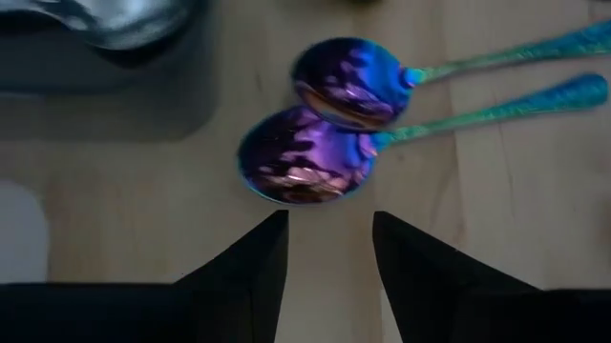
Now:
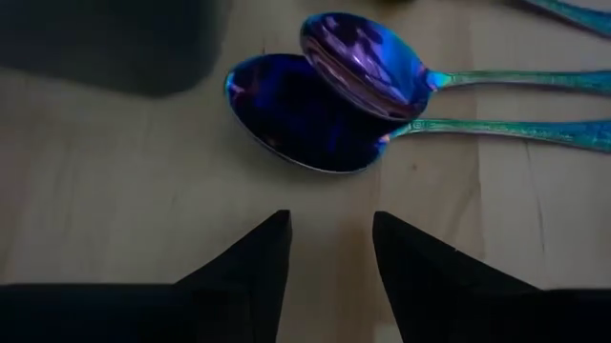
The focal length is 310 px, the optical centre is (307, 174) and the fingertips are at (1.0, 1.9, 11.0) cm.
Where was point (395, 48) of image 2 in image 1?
[376, 61]
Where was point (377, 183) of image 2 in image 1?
[372, 183]
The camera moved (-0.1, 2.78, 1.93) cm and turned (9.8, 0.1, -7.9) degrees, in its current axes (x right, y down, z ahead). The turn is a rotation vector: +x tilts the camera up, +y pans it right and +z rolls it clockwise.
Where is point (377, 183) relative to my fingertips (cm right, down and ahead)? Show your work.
In image 1: (372, 183)
Lens distortion: small
Without the rotation = (372, 183) rotated by (-9.8, -0.1, 7.9) degrees = (367, 246)
Parallax in y = 246 − 183 = 63 px
Pixels from centre = 246 − 174 = 72 px
Depth = (focal length × move down − pixels from centre × move ahead) ÷ parallax = (310 × 2.78 − 72 × 1.93) ÷ 63 = (861.8 − 138.96) ÷ 63 = 722.84 ÷ 63 = 11.5 cm
Right of the camera = (x − centre x) × depth ÷ focal length = (377 − 307) × 11.5 ÷ 310 = 2.6 cm
Down from the camera = (y − centre y) × depth ÷ focal length = (183 − 174) × 11.5 ÷ 310 = 0.3 cm
Offset = (right, down, depth) − fingertips = (2.6, 0.3, 11.5) − (1.0, 1.9, 11.0) = (1.6, -1.6, 0.5) cm
Between the fingers? maybe
